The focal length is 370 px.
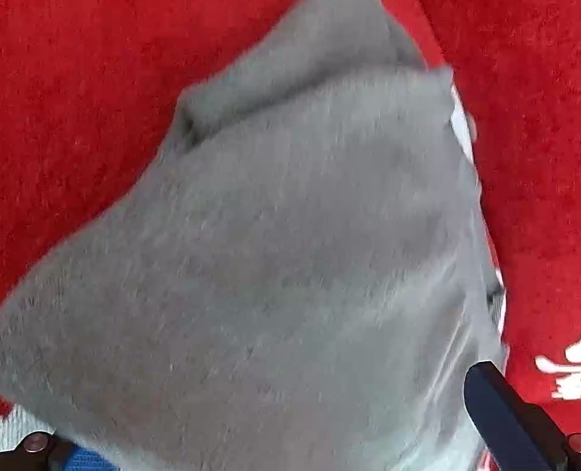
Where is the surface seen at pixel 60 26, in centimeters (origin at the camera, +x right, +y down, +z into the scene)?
(-8.5, -7.8, 10.2)

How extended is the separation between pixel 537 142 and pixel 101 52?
0.281 metres

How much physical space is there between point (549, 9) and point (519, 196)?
0.158m

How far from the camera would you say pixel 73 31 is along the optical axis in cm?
10.6

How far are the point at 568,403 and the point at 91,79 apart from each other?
0.631 meters

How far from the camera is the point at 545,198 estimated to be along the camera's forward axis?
0.251 m

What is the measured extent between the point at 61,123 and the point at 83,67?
0.023m

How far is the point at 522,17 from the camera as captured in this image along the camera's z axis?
180 millimetres

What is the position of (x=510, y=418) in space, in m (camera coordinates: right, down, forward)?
(0.054, 0.045, 0.072)

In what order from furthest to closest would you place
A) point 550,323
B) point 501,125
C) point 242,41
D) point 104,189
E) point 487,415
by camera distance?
point 550,323, point 501,125, point 242,41, point 104,189, point 487,415

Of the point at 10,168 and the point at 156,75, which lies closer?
the point at 10,168

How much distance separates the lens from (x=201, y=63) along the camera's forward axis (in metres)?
0.143

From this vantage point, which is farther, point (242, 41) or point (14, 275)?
point (242, 41)

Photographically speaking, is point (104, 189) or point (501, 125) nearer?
point (104, 189)

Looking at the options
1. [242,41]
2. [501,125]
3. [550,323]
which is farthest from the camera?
[550,323]

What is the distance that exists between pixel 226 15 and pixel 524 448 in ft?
0.637

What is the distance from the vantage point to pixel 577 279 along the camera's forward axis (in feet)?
0.880

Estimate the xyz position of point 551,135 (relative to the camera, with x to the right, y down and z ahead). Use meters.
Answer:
(0.191, -0.077, 0.219)

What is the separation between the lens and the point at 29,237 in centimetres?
10.1

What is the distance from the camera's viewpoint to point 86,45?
110mm

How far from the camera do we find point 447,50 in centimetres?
23.8

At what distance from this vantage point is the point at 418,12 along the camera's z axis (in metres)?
0.227
